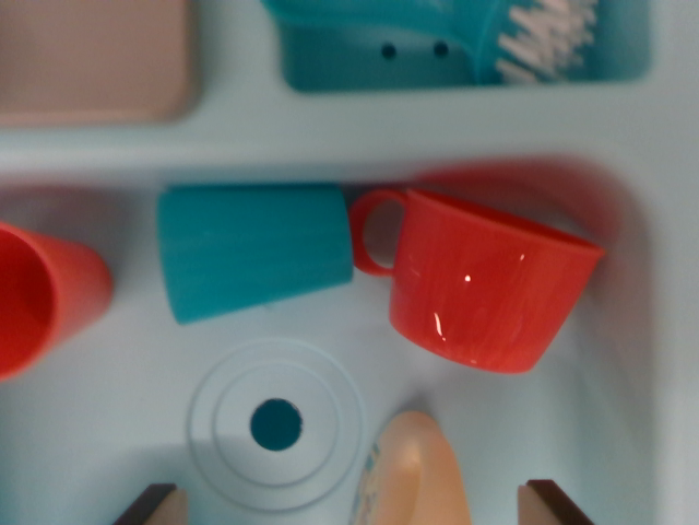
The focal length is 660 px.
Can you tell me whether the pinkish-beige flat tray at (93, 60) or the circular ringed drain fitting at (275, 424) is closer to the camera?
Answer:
The pinkish-beige flat tray.
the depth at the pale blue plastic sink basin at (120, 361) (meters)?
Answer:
0.223 m.
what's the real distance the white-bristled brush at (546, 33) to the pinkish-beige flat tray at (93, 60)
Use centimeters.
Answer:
11.1 cm.
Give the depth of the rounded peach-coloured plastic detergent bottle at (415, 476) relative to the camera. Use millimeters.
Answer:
180 mm.
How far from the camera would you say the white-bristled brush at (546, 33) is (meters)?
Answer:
0.174 m.
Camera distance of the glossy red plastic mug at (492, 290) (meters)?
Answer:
0.177 m.
